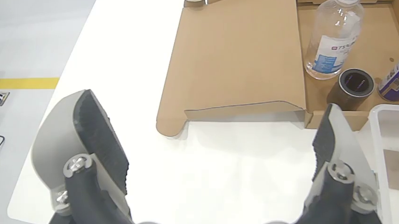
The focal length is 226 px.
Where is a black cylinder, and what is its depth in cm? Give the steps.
Pixel: (355, 86)
Endpoints: (336, 82), (366, 99)
Size in the image = sqrt((366 - 336)**2 + (99 - 82)**2) = 34 px
Real size ~ 4.8 cm
Distance = focal length * real size / size in the image = 226 * 4.8 / 34 = 31.9 cm
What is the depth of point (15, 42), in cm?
194.9
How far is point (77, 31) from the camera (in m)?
1.856
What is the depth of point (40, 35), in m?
1.927
